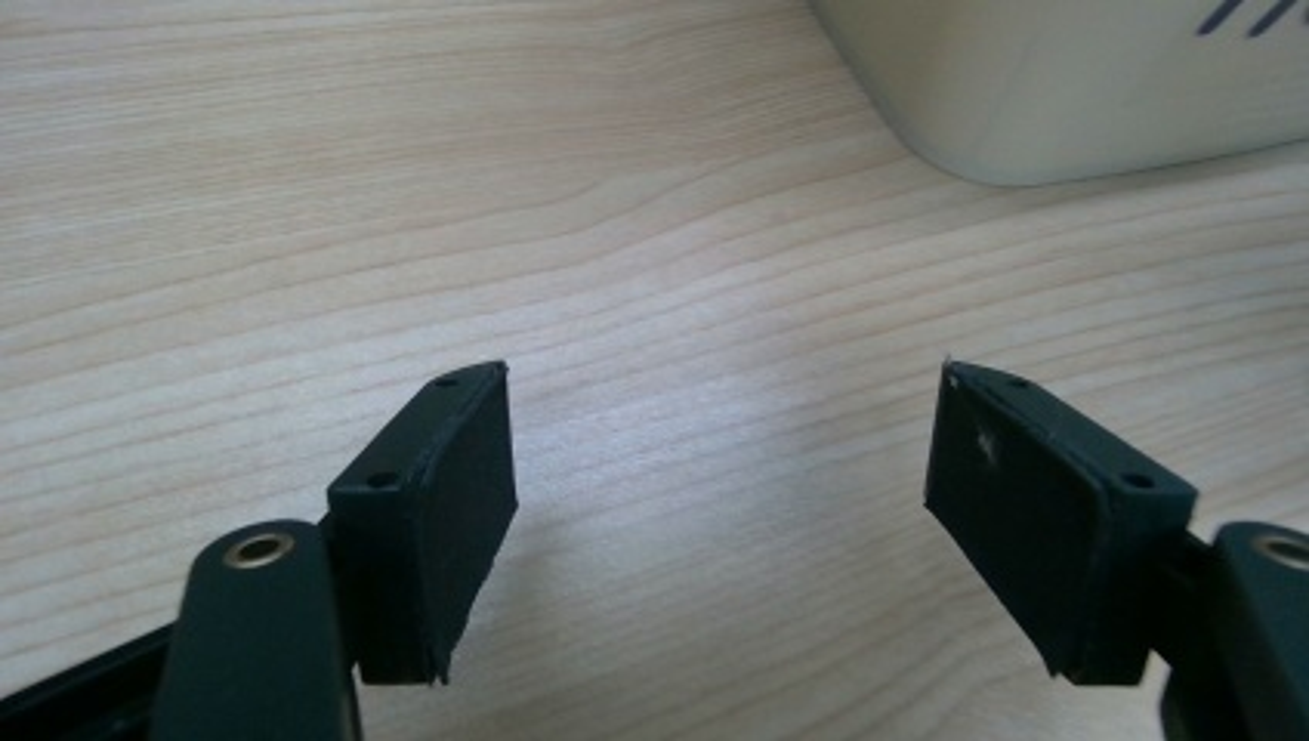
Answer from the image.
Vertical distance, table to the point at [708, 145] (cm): 0.0
